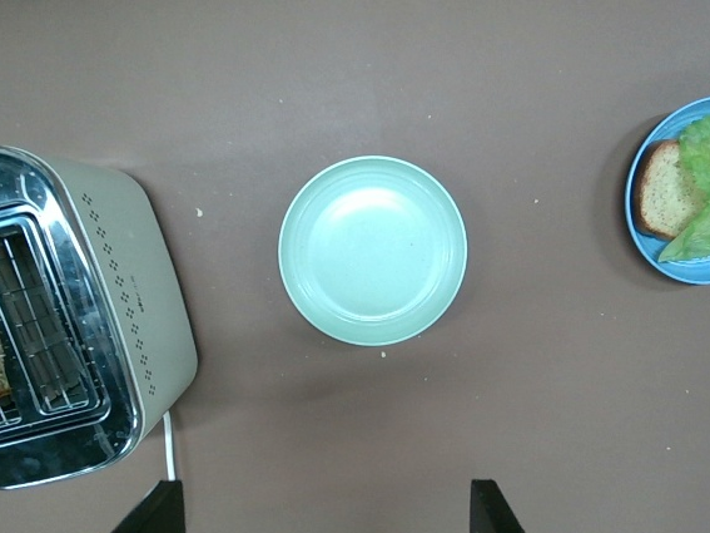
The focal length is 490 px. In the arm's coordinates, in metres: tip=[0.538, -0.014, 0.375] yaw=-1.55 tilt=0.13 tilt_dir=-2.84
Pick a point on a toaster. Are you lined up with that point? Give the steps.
Toaster: at (61, 251)
Spot straight below the gripper: (337, 291)
Gap right in the image ≈ -0.193 m
Gap up in the image ≈ 0.066 m
Image right, in the arm's axes = (cos(yaw), sin(yaw)) = (cos(-1.55), sin(-1.55)) = (0.021, -1.000)
Image up, in the arm's axes = (-sin(yaw), cos(yaw)) = (1.000, 0.021)
Move = gap right · image right + gap up · image up = -0.193 · (0.021, -1.000) + 0.066 · (1.000, 0.021) = (0.062, 0.194) m
Target = tip + move = (0.538, -0.014) + (0.062, 0.194) = (0.600, 0.180) m
Length of the move = √(0.062² + 0.194²) = 0.204 m
Lined up (within 0.02 m)? 0.204 ≥ 0.02, so no
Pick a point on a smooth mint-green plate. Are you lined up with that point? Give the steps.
Smooth mint-green plate: at (373, 238)
Spot straight below the gripper: (337, 291)
Gap right in the image ≈ 0.040 m
Gap up in the image ≈ 0.057 m
Image right, in the arm's axes = (cos(yaw), sin(yaw)) = (cos(-1.55), sin(-1.55)) = (0.021, -1.000)
Image up, in the arm's axes = (-sin(yaw), cos(yaw)) = (1.000, 0.021)
Move = gap right · image right + gap up · image up = 0.040 · (0.021, -1.000) + 0.057 · (1.000, 0.021) = (0.058, -0.039) m
Target = tip + move = (0.538, -0.014) + (0.058, -0.039) = (0.596, -0.053) m
Length of the move = √(0.058² + (-0.039)²) = 0.070 m
Lined up (within 0.02 m)? 0.070 ≥ 0.02, so no
